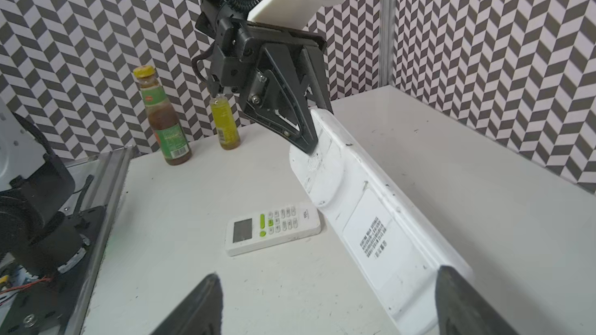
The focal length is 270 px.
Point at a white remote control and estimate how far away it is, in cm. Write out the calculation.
Position in the image: (255, 231)
Edges: (266, 210), (275, 244)
Apparent span = sqrt((275 - 266)^2 + (244 - 210)^2) = 35 px
True span ≈ 5.2 cm
Depth = focal length * true span / apparent span = 270 * 5.2 / 35 = 40.1 cm
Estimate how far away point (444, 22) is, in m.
0.619
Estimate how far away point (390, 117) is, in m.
0.681
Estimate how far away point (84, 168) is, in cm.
60.5
